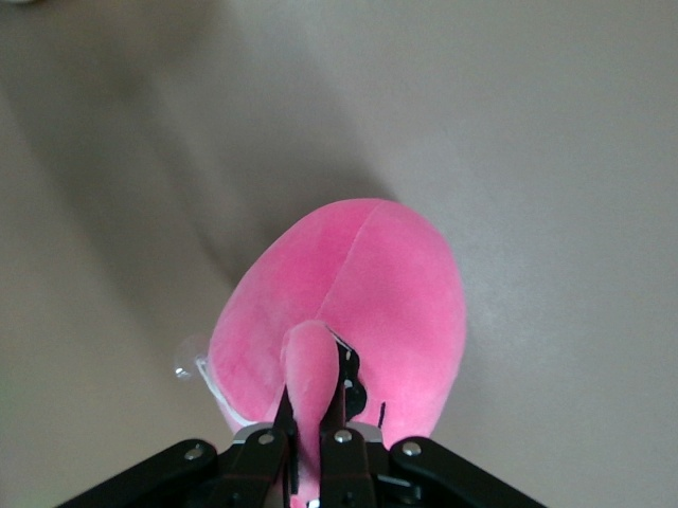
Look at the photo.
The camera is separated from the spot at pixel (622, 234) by 345 mm.
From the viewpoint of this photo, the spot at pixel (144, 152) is 401 mm away.
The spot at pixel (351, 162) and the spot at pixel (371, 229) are 155 mm apart.
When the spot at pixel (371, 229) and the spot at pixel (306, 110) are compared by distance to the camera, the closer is the spot at pixel (371, 229).
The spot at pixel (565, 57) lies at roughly 340 mm from the camera.
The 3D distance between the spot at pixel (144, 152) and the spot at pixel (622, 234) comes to 444 mm.
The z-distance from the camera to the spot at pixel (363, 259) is 222 mm.
